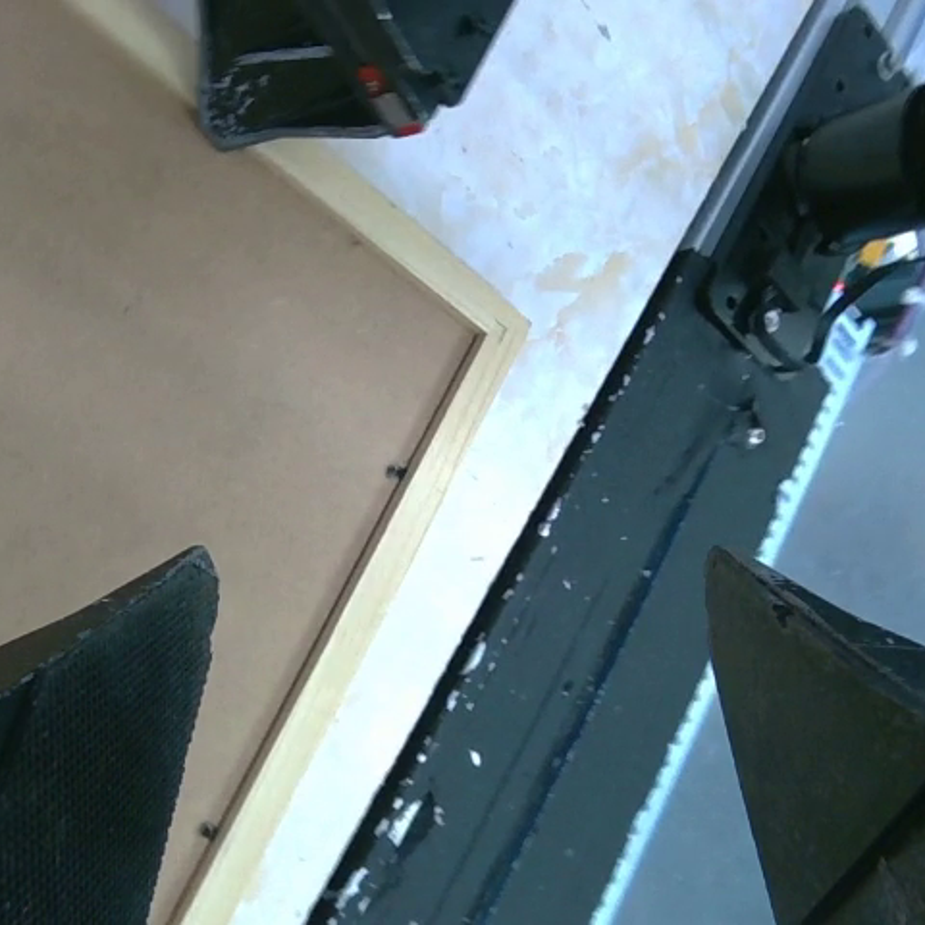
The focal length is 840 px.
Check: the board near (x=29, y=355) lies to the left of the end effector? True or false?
true
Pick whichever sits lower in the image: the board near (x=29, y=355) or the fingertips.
the fingertips
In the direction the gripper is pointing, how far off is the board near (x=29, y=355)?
around 97 millimeters
